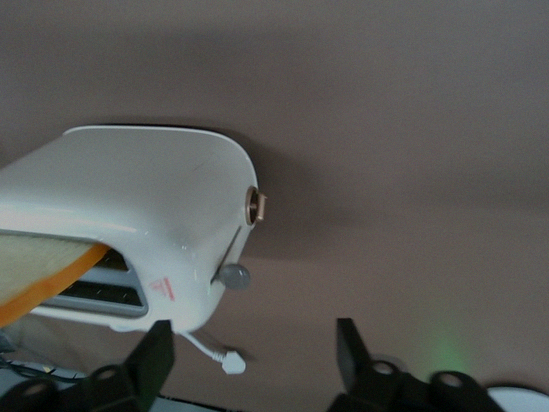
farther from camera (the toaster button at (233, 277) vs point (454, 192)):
point (454, 192)
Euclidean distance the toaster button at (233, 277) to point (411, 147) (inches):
8.3
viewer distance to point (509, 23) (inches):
10.0
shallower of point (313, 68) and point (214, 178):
point (214, 178)
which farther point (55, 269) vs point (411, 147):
point (411, 147)
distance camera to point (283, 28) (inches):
11.2
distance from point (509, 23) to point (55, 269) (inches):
14.5
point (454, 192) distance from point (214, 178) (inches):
9.6
